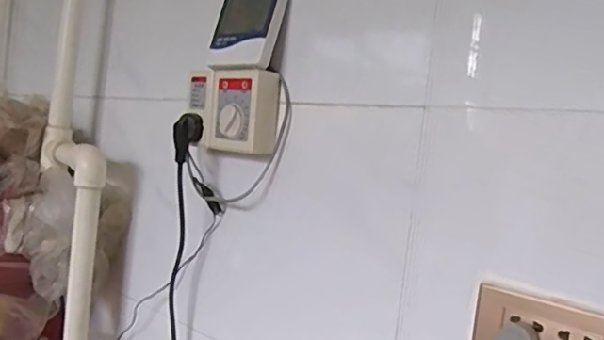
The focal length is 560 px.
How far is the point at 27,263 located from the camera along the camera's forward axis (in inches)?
30.20

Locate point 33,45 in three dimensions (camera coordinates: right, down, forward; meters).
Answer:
(-0.605, -0.280, 1.232)

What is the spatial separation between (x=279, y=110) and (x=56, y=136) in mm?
418

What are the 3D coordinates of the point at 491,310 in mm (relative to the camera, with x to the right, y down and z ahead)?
(153, 114, 459)

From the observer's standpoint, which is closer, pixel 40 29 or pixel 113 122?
pixel 113 122

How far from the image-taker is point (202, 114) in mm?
667

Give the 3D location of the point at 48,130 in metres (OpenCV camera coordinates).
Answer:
(-0.393, -0.061, 0.850)

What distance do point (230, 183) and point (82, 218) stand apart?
9.01 inches

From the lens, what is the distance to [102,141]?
0.906 m

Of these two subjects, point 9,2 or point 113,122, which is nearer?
point 113,122

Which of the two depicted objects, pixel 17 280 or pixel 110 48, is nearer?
pixel 17 280

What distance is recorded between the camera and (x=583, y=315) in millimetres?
416

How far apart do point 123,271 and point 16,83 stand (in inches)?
24.48

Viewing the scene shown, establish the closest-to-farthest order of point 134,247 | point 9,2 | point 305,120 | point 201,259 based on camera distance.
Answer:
point 305,120 < point 201,259 < point 134,247 < point 9,2

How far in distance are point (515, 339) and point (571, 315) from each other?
0.044 m

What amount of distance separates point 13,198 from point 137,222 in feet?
0.577

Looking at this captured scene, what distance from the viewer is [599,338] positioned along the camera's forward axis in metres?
0.407

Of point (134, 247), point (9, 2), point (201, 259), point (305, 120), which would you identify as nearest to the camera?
point (305, 120)

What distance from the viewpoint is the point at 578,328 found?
41.7 centimetres

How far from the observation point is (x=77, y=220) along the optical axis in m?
0.760

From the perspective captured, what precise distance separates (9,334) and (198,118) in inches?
17.46

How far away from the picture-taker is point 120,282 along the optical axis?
2.807 ft

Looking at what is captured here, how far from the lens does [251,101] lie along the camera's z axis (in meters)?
0.616
